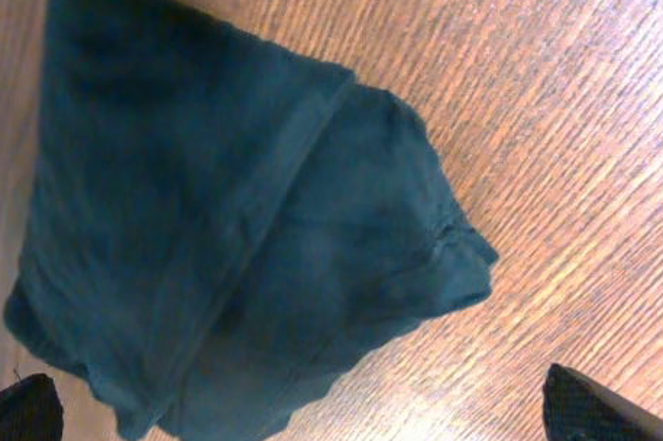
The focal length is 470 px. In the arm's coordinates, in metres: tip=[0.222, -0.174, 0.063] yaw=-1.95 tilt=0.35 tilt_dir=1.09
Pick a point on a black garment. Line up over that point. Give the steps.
Black garment: at (252, 239)
Where the gripper would land: (340, 287)
Gap right in the image ≈ -0.026 m
Gap up in the image ≈ 0.013 m
Image right, in the arm's axes = (cos(yaw), sin(yaw)) = (cos(-1.95), sin(-1.95)) = (-0.370, -0.929)
Image up, in the arm's axes = (-sin(yaw), cos(yaw)) = (0.929, -0.370)
Move = gap right × image right + gap up × image up = -0.026 × (-0.370, -0.929) + 0.013 × (0.929, -0.370) = (0.022, 0.019) m
Target = tip + move = (0.222, -0.174) + (0.022, 0.019) = (0.244, -0.155) m
Distance to move = √(0.022² + 0.019²) = 0.029 m
Lined up before the move (within 0.02 m)? 0.029 ≥ 0.02, so no
